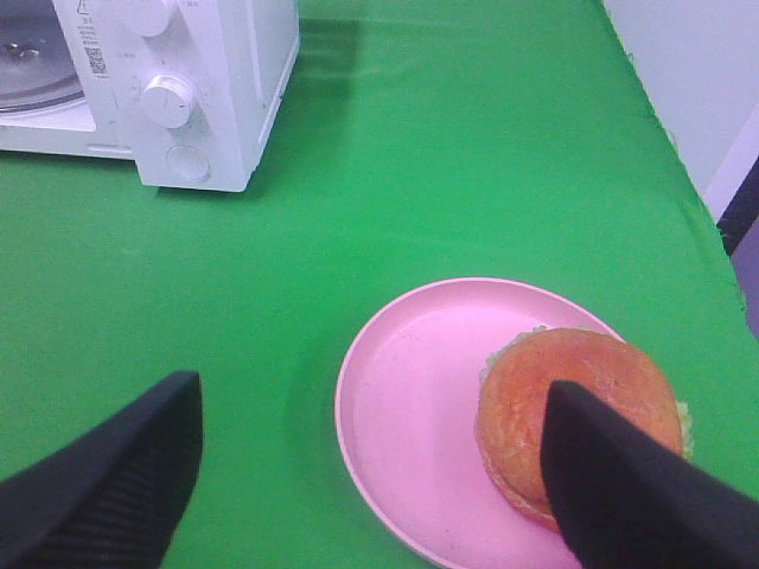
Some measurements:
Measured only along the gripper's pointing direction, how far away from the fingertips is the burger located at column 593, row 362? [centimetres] 16.1 cm
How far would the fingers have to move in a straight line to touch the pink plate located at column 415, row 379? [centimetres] 28.5 cm
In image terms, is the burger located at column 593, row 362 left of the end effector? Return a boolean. False
